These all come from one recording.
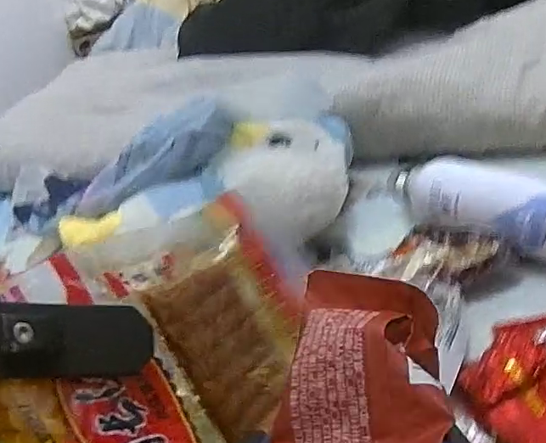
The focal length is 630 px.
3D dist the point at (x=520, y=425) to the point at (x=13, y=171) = 773 millimetres
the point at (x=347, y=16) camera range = 723 millimetres
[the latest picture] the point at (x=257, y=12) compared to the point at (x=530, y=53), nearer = the point at (x=530, y=53)
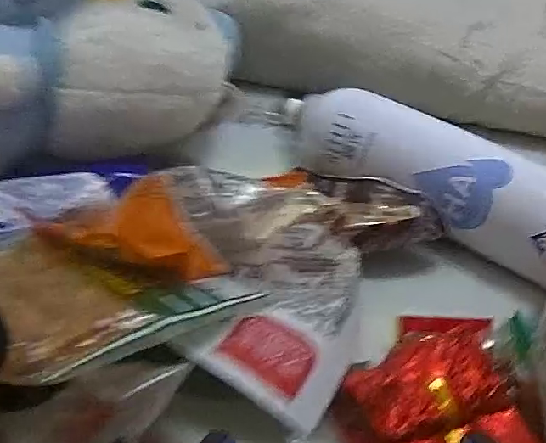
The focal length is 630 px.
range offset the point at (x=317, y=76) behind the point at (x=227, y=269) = 220 millimetres
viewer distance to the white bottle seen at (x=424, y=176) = 325 millimetres
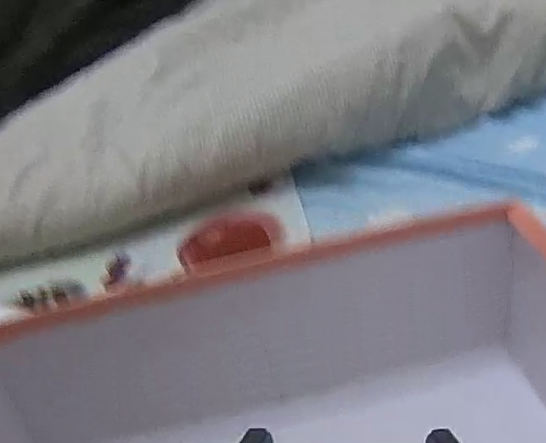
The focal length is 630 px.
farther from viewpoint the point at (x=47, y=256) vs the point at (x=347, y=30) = the point at (x=347, y=30)
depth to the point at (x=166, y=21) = 793 millimetres
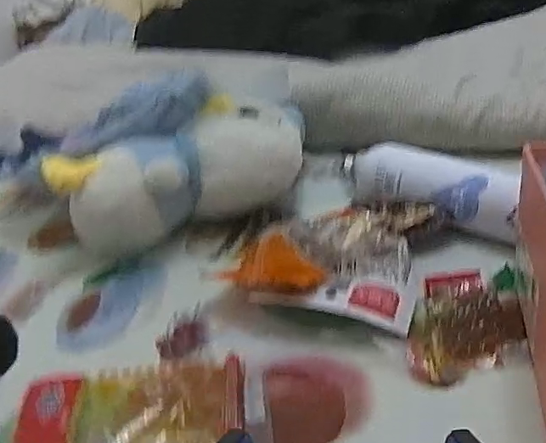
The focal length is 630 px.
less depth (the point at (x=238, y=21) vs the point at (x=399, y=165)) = the point at (x=399, y=165)
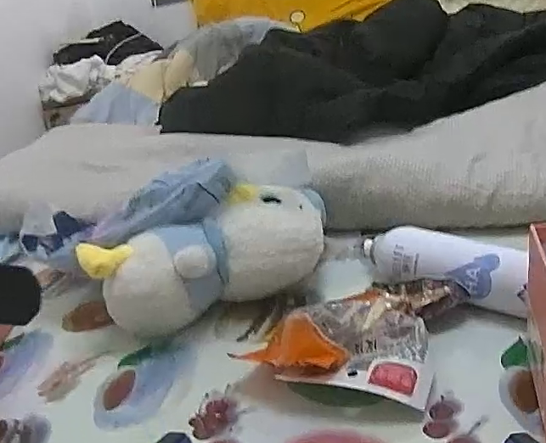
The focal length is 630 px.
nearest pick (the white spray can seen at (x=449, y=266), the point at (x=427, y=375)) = the point at (x=427, y=375)
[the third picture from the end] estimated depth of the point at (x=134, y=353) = 360 millimetres
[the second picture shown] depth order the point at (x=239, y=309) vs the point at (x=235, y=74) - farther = the point at (x=235, y=74)
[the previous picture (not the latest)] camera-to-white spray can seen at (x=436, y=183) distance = 524 millimetres
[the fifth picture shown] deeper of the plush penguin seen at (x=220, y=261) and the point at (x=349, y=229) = the point at (x=349, y=229)
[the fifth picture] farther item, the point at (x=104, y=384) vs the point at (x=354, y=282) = the point at (x=354, y=282)
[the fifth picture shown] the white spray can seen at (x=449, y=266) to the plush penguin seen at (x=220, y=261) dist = 210 millimetres
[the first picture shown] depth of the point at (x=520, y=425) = 305 millimetres
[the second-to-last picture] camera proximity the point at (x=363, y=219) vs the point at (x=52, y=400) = the point at (x=52, y=400)
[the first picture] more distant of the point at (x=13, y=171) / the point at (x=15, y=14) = the point at (x=15, y=14)
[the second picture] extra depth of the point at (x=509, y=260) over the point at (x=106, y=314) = 104 millimetres
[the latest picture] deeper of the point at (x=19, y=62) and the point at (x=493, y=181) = the point at (x=19, y=62)
